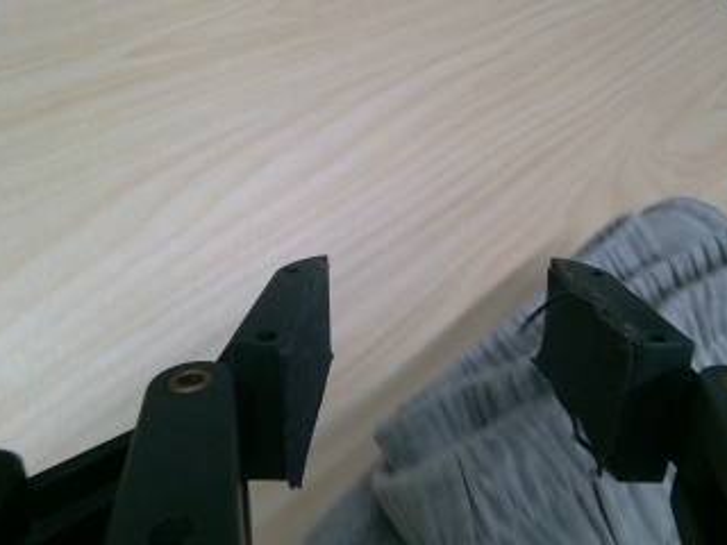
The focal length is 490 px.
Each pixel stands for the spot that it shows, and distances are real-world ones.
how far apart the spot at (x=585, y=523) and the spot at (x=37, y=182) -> About 8.2 in
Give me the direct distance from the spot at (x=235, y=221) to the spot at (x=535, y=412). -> About 4.8 in
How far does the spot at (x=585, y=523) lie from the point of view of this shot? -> About 5.4 in
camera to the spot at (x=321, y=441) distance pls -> About 6.0 in
